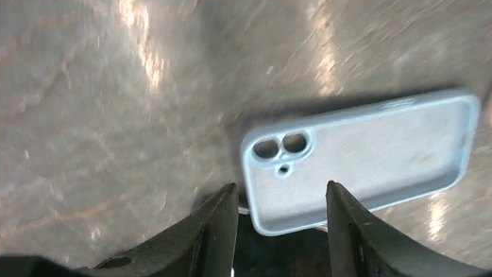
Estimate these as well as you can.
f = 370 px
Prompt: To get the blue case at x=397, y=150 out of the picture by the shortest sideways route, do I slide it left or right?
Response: Right.

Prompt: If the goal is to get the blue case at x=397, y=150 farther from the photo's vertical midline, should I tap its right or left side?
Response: Left.

